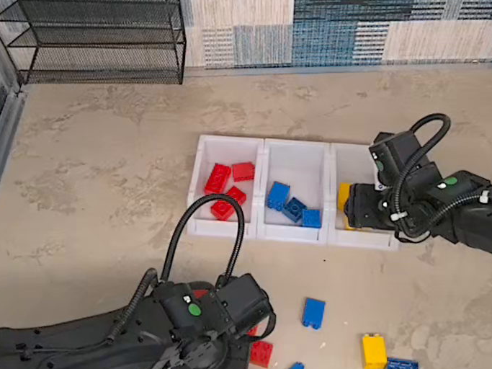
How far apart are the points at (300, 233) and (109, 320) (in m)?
0.467
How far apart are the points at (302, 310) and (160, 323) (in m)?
0.373
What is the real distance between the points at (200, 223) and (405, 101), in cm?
52.8
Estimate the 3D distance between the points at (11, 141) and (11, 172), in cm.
8.9
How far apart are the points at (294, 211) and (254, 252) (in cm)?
10.2
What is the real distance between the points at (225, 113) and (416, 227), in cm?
57.0
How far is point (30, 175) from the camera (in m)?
1.064
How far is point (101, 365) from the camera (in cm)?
51.1
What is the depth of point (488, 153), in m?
1.090
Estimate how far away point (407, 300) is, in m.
0.896
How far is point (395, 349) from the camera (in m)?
0.853
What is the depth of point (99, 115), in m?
1.162
